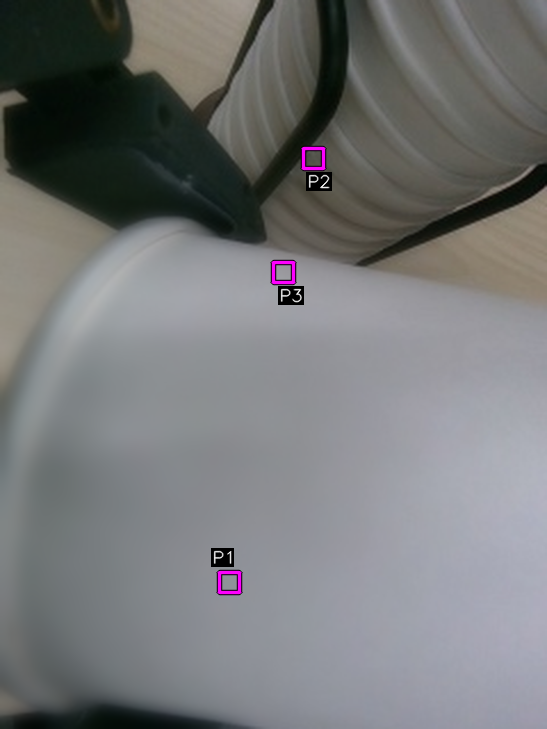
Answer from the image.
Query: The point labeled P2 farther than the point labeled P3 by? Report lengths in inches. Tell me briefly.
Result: That's about 3.4 in.
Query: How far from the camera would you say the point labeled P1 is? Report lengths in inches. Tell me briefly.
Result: About 2.1 in from the camera.
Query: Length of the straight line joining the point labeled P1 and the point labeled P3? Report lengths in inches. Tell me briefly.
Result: roughly 1.5 in
